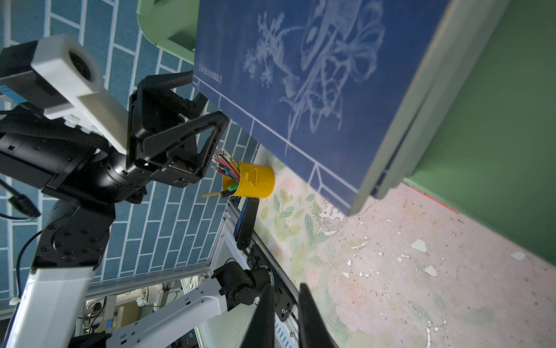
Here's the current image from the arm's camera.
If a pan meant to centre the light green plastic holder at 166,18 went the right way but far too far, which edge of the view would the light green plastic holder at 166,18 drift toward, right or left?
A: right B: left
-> A: right
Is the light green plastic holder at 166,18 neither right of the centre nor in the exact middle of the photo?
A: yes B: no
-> A: yes
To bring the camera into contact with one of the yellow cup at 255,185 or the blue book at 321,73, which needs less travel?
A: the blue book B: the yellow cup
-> A: the blue book
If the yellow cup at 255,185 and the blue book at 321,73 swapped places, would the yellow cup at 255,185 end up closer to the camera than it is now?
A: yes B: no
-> A: yes
